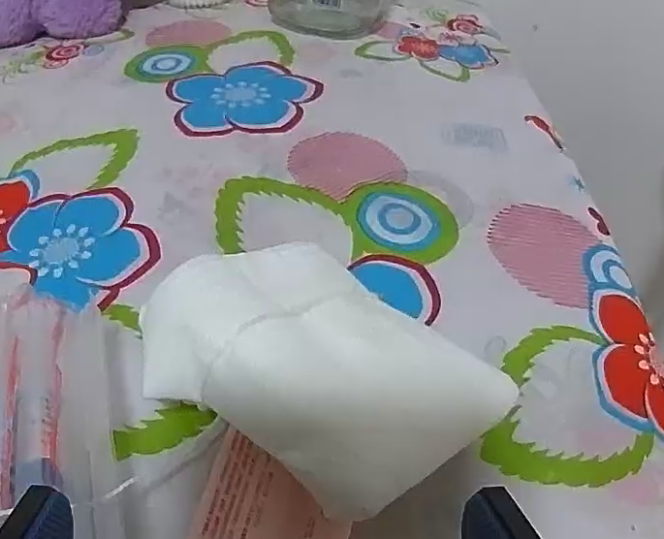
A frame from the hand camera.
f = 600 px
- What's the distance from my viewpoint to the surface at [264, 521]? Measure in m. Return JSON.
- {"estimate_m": 0.138}
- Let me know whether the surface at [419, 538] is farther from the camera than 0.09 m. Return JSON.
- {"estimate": true}
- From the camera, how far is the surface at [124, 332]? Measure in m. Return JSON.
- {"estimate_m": 0.189}
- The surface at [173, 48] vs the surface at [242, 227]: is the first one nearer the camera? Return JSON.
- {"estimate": false}
